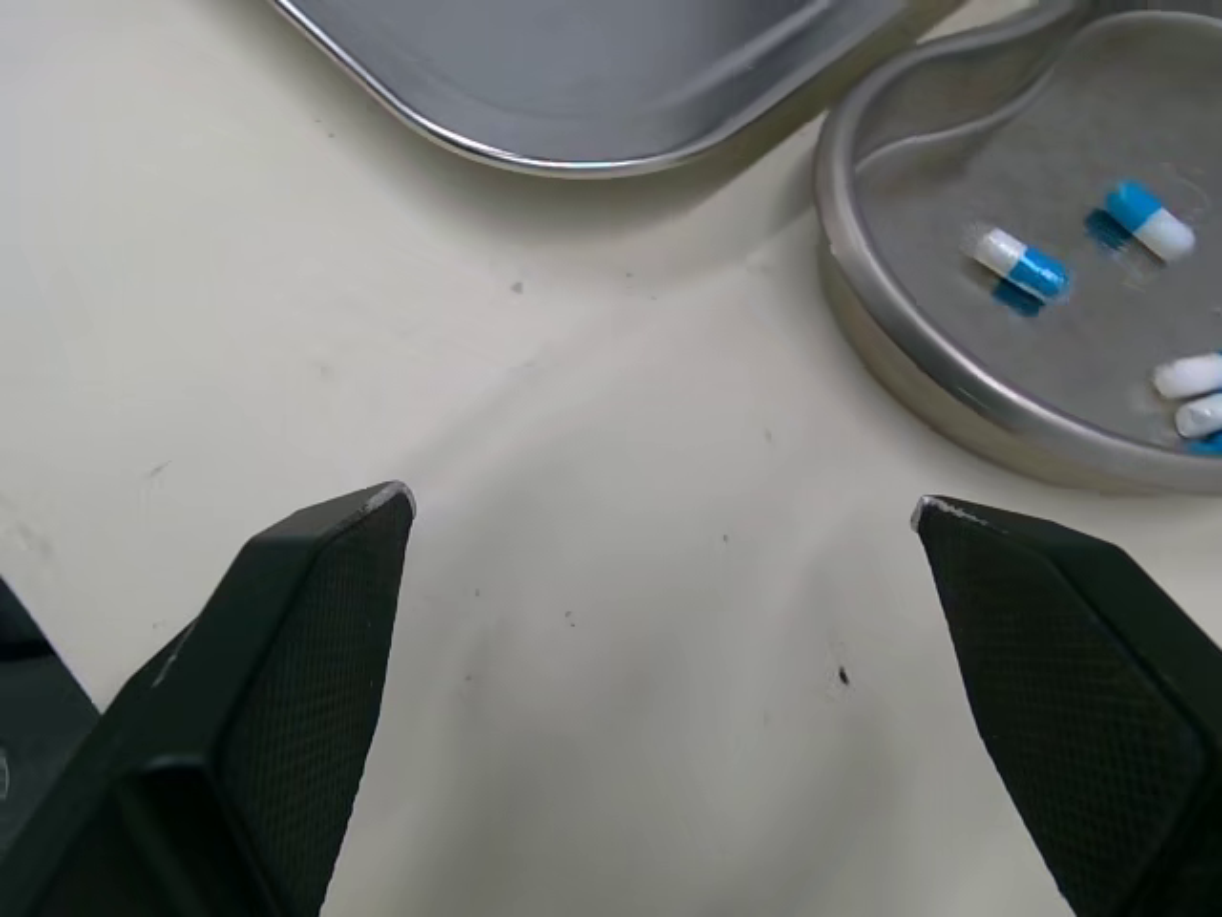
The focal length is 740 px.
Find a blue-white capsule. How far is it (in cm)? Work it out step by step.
Position in the image: (1135, 209)
Endpoints: (1114, 189), (1187, 253)
Span in the image = √((1187 − 1114)² + (253 − 189)²) = 97 px
Real span ≈ 2.1 cm
Distance = focal length × real span / span in the image = 740 × 2.1 / 97 = 16.0 cm
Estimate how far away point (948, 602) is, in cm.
10.0
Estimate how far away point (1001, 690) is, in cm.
8.3
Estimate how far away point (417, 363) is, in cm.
14.8
